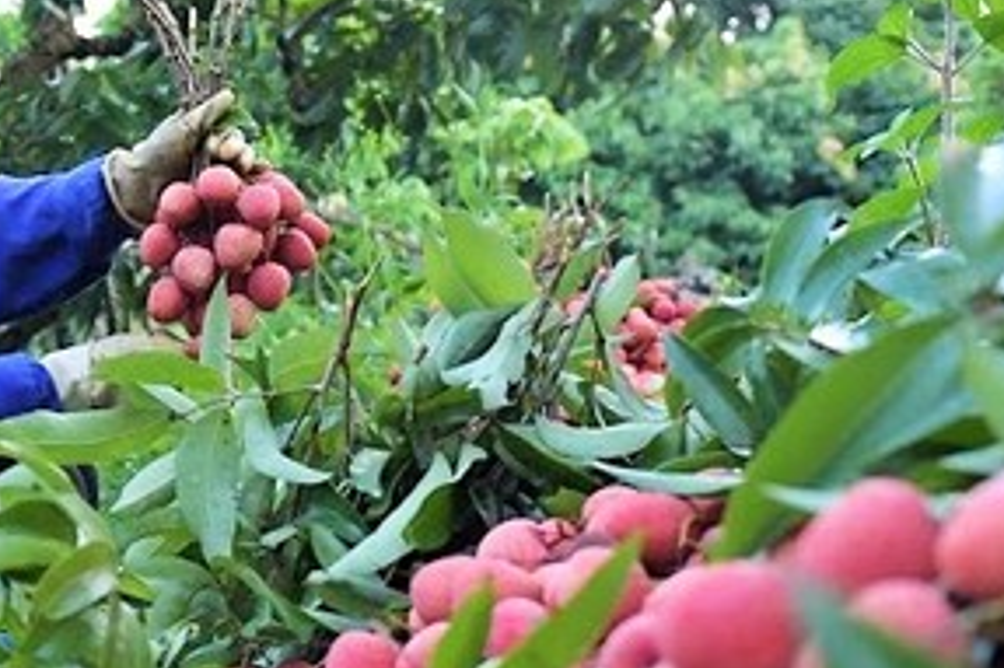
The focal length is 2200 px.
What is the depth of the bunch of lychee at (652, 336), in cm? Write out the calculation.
Edges: (683, 281), (632, 385)
True size ≈ 6.2 cm
Size in the image = √((683 - 632)² + (385 - 281)²) = 116 px
Distance from the camera = focal length · true size / size in the image = 2200 · 6.2 / 116 = 117.6 cm
